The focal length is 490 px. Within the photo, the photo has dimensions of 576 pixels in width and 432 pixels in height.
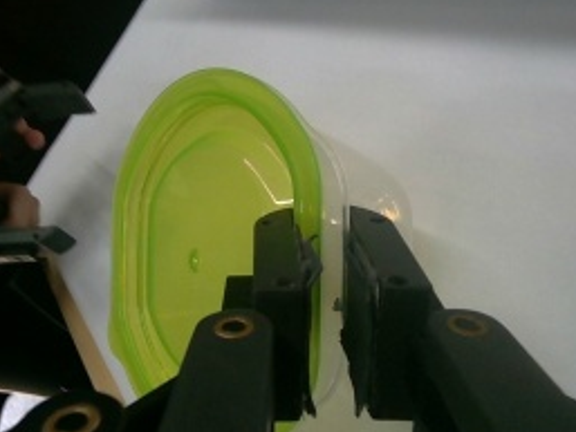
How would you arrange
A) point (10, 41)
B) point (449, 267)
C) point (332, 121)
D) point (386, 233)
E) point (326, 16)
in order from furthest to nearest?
1. point (10, 41)
2. point (326, 16)
3. point (332, 121)
4. point (449, 267)
5. point (386, 233)

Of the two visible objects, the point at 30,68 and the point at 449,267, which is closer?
the point at 449,267

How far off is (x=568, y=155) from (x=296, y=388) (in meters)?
0.125

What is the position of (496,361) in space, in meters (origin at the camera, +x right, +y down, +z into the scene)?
(0.027, 0.019, 0.064)

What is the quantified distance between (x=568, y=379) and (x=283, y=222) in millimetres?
90

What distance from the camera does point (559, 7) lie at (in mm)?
178

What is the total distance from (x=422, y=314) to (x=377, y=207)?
12.2 centimetres

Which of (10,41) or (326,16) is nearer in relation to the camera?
(326,16)

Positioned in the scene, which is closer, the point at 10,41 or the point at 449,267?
the point at 449,267

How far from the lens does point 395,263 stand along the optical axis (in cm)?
8.4

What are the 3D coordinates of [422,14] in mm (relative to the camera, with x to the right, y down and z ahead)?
(61, -91, 222)

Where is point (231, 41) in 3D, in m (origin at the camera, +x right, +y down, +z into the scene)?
(-0.038, -0.119, 0.331)

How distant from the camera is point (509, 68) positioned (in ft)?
0.596

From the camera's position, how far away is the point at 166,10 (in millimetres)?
437

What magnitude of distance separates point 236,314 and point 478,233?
0.116 m

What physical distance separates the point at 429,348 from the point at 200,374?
0.106 feet

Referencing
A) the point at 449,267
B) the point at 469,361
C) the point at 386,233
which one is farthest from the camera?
the point at 449,267

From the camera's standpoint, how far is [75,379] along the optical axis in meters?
0.511

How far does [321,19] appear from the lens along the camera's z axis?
27.1cm

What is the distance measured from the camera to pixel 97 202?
0.375 m

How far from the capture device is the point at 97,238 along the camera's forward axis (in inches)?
13.85

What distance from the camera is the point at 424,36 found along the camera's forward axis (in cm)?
21.6

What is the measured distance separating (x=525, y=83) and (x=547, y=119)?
0.060 feet
